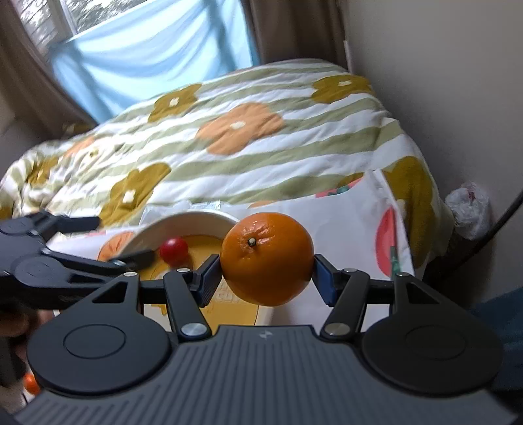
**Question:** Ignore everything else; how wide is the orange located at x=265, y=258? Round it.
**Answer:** Something like 5 centimeters.

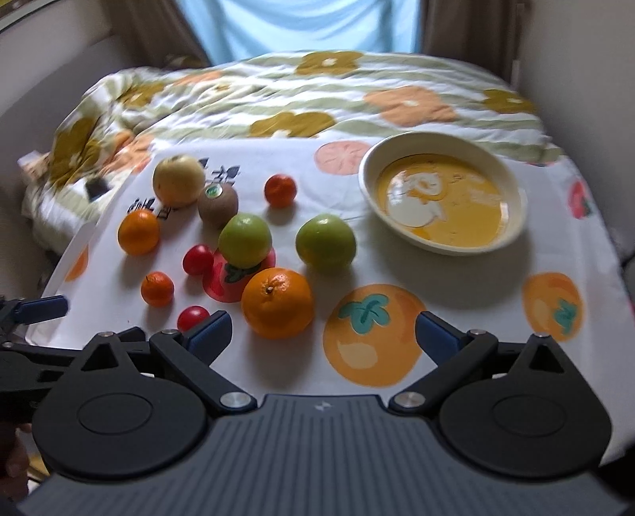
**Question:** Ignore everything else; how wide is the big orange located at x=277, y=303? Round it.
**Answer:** Something like 6 centimeters.

